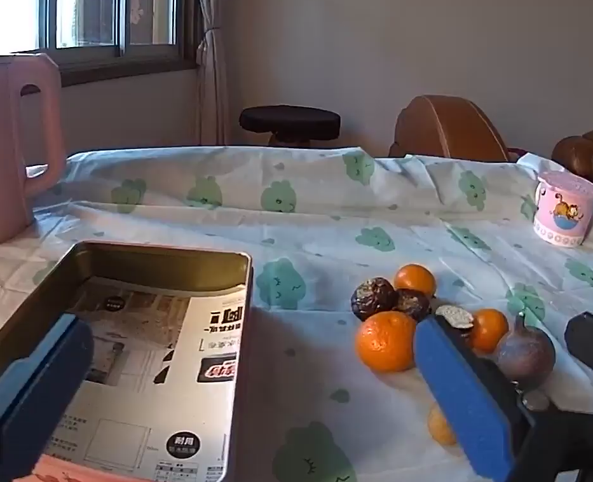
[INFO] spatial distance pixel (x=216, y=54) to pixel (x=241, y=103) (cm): 46.0
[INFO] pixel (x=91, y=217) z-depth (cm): 41.1
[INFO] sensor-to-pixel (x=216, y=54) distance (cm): 217.4
